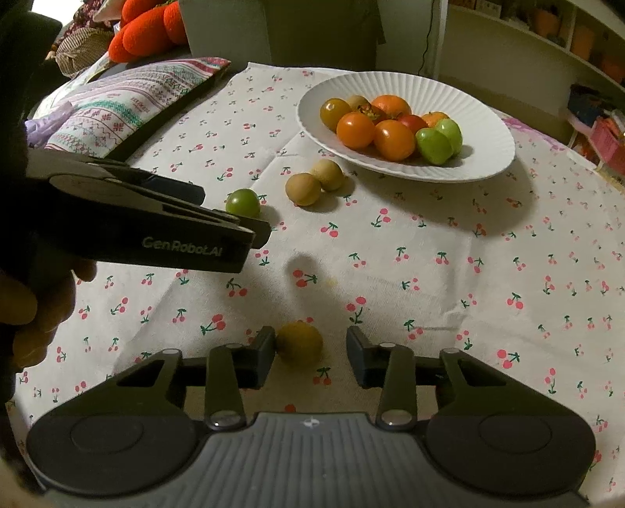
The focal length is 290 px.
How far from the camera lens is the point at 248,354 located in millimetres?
99

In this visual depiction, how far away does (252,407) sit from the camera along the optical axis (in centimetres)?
14.7

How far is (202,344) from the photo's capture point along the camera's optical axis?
170 mm

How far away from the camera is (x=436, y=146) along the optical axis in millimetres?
200

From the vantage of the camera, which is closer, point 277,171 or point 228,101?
point 277,171

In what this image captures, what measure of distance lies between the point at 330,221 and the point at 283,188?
56mm

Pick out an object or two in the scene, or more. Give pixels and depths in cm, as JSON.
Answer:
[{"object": "yellow fruit", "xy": [300, 343], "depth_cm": 13.9}, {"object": "patterned cushion", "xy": [116, 105], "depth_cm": 28.2}]

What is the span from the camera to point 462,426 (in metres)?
0.05

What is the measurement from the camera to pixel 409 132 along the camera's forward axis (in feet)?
0.66

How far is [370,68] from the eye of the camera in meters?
0.89

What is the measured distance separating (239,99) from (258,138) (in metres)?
0.12

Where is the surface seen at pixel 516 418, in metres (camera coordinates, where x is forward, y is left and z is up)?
(0.047, -0.047, -0.035)

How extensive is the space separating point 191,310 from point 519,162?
359 mm

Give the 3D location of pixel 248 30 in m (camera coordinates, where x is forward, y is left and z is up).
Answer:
(0.340, 0.098, 0.372)

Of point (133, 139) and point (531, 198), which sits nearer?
point (531, 198)

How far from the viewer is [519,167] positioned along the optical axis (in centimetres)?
25.1

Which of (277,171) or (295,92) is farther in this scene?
(295,92)

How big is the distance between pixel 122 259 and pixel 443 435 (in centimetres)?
10.1
